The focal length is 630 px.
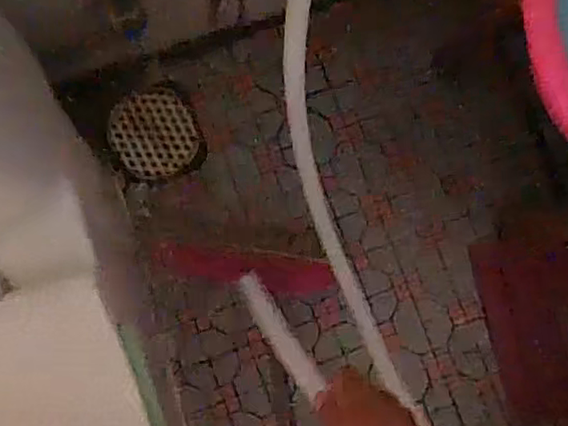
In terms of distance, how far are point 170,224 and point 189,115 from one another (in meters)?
0.16

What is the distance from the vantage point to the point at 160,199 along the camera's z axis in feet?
3.01

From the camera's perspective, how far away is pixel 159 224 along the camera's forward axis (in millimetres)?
918

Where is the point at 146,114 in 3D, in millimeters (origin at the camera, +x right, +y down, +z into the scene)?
(-204, -146, 916)

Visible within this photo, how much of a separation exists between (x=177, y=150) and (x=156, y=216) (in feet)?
0.34

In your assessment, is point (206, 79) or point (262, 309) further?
point (206, 79)

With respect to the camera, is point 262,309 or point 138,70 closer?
point 262,309

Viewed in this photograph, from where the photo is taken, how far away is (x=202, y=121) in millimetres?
925

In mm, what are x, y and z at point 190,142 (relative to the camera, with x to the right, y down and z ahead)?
(-140, -106, 925)

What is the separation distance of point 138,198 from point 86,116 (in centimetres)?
14.1

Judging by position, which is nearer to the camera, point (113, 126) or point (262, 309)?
point (262, 309)

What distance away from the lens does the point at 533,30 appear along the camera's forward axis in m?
0.52

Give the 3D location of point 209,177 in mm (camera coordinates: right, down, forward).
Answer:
(-111, -53, 928)

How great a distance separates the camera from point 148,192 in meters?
0.91

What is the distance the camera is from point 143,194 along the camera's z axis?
0.91 metres

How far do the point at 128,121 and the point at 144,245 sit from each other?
18.5 cm

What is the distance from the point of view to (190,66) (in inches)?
35.96

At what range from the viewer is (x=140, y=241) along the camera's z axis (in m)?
0.91

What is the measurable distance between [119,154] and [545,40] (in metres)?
0.60

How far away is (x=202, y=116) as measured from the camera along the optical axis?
0.92m

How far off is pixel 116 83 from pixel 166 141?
0.11 meters
